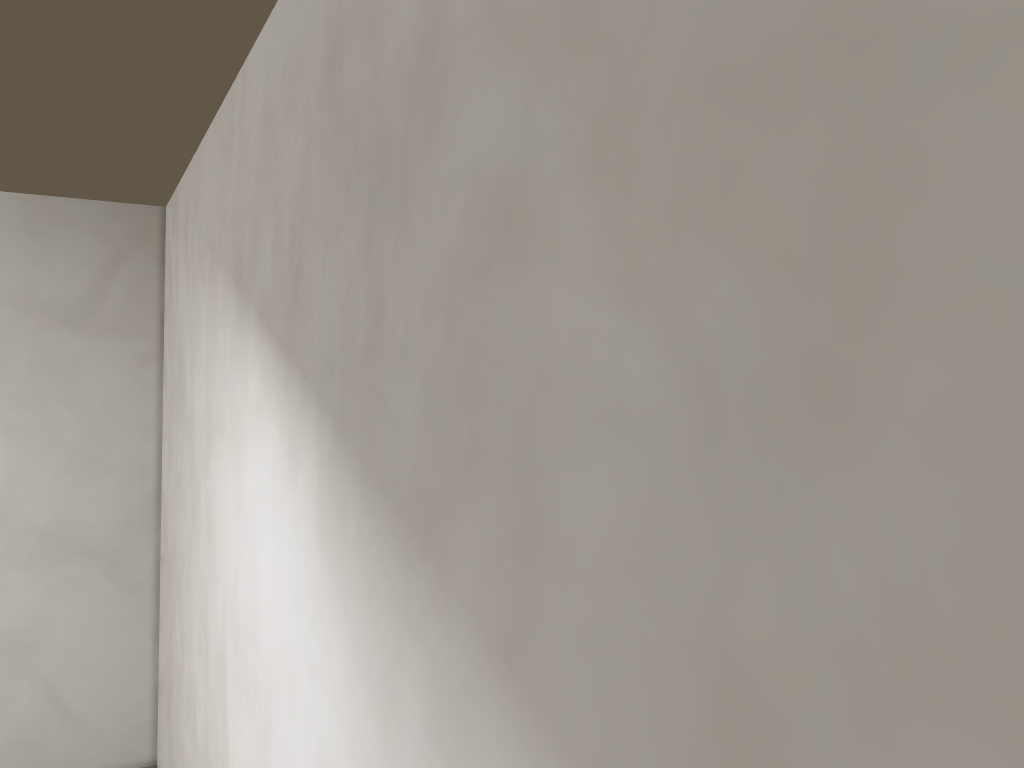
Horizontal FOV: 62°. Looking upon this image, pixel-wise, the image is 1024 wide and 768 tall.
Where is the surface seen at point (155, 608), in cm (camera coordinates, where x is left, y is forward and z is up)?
(165.6, 395.7, -104.3)

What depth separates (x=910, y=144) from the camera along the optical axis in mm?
295

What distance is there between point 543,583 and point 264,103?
123.0 cm

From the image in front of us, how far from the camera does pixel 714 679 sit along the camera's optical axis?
38.5 centimetres

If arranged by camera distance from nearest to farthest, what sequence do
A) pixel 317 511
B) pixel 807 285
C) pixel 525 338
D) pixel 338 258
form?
pixel 807 285
pixel 525 338
pixel 338 258
pixel 317 511

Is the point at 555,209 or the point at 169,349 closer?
the point at 555,209

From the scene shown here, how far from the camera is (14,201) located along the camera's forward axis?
11.842 ft

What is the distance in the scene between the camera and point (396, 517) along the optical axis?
0.80m

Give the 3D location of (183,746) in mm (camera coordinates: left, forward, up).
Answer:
(1072, 2779, -1182)

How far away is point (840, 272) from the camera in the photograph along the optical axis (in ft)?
1.06

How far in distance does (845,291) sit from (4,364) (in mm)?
4027

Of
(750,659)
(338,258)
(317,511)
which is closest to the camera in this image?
(750,659)

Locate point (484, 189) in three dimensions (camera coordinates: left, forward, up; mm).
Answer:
(20, 625, 143)

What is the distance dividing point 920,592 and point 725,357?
0.429ft

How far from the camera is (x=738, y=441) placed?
0.37 m

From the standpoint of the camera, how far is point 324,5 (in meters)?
1.09

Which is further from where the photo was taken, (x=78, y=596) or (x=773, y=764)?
(x=78, y=596)

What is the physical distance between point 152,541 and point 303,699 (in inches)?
122.47

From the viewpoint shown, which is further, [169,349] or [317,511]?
[169,349]

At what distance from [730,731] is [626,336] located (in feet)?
0.65

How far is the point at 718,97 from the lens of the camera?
387 mm

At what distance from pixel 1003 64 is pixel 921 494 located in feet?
0.46

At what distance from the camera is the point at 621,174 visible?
459mm
